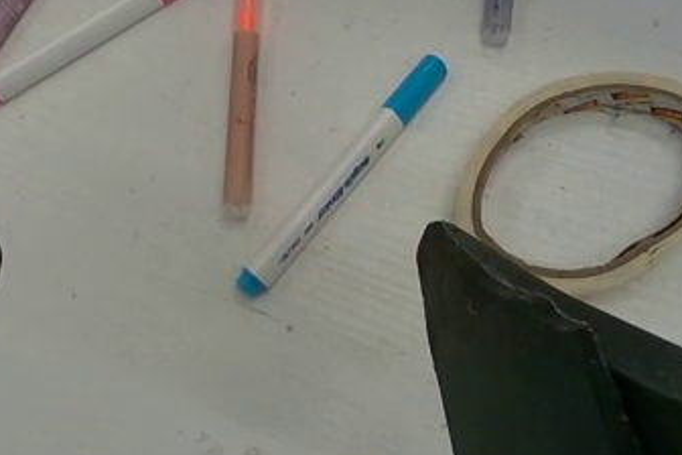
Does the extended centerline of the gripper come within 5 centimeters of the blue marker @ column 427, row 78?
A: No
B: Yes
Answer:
A
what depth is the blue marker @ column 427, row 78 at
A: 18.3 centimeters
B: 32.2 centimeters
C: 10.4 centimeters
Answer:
B
